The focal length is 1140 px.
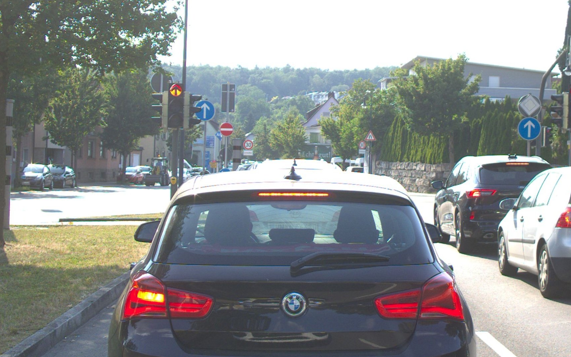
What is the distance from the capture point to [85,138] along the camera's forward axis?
253 ft

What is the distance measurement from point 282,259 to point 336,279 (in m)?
0.39

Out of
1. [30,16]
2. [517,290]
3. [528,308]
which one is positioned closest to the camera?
[528,308]

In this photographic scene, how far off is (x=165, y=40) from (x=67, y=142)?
6125 cm

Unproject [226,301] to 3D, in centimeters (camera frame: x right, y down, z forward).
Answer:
(-25, 53, 490)

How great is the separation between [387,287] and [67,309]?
6.31 metres

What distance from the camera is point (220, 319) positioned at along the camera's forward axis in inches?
194

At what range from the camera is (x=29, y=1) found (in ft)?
48.9

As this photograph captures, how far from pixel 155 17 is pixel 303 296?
12.2m

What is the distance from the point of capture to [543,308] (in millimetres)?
11822

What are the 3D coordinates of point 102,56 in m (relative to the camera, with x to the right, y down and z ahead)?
(-3.14, -2.09, 19.58)

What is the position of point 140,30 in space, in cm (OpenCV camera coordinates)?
(-208, -211, 1634)

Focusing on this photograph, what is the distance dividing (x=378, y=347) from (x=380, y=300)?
0.67 ft

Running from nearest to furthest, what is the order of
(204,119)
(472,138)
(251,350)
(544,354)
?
(251,350)
(544,354)
(204,119)
(472,138)

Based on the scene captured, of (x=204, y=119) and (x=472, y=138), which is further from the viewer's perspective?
(x=472, y=138)

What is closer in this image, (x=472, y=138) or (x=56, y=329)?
(x=56, y=329)

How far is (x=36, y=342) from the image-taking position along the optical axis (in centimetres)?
876

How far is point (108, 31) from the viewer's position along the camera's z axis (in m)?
16.0

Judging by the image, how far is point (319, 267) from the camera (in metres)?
4.96

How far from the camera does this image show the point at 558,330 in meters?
10.4

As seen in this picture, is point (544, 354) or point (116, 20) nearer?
point (544, 354)

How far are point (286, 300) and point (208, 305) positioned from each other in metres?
0.34

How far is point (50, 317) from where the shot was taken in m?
10.00
